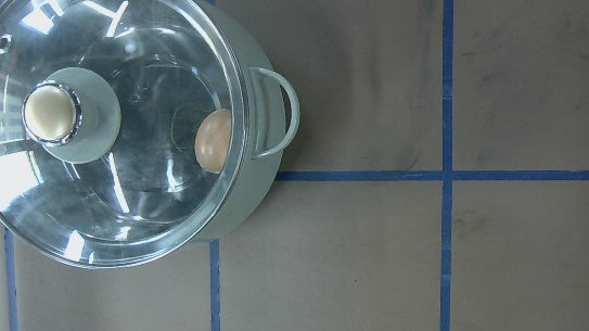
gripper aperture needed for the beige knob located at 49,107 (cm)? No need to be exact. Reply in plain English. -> Roughly 4 cm.
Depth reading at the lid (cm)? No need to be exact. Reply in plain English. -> The camera is 48 cm from the lid.
